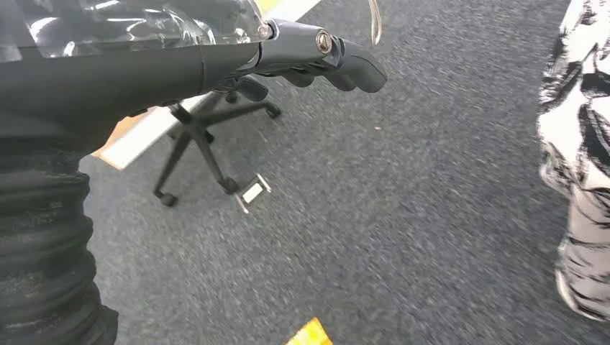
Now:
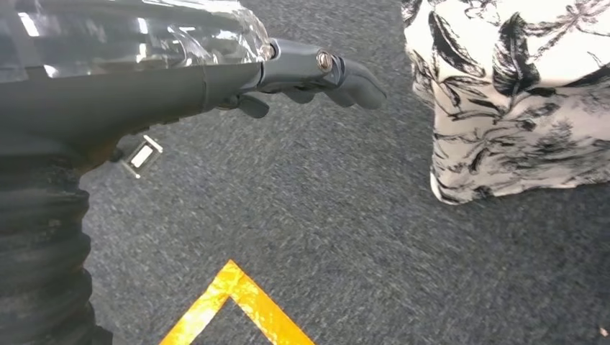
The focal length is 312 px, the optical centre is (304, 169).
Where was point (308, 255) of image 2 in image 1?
[401, 338]
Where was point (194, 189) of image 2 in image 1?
[292, 234]
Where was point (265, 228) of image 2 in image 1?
[355, 293]
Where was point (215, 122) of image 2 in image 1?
[322, 170]
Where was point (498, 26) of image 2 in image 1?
out of view
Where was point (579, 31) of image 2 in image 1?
out of view
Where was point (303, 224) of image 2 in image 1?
[398, 299]
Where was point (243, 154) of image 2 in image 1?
[344, 208]
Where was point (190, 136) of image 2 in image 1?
[296, 182]
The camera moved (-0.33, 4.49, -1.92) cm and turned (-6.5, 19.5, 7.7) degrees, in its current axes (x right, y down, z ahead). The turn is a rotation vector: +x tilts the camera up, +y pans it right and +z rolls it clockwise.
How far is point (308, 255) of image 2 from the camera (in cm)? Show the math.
Match in image 1: (401, 338)
Lens distortion: small
Corrected for the turn = (401, 338) rotated by (6.5, -19.5, -7.7) degrees = (307, 281)
Shift in y = 281 - 255 = 26 px
Pixels from centre = 281 - 169 = 112 px
Depth = (focal length * move down - pixels from centre * move ahead) / shift = (312 * 4.49 - 112 * (-1.92)) / 26 = (1400.88 - (-215.04)) / 26 = 1615.92 / 26 = 62.2 cm
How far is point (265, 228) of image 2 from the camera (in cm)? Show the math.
Match in image 1: (355, 293)
Lens distortion: small
Corrected for the turn = (355, 293) rotated by (6.5, -19.5, -7.7) degrees = (261, 252)
Shift in y = 252 - 228 = 24 px
Pixels from centre = 252 - 169 = 83 px
Depth = (focal length * move down - pixels from centre * move ahead) / shift = (312 * 4.49 - 83 * (-1.92)) / 24 = (1400.88 - (-159.36)) / 24 = 1560.24 / 24 = 65.0 cm
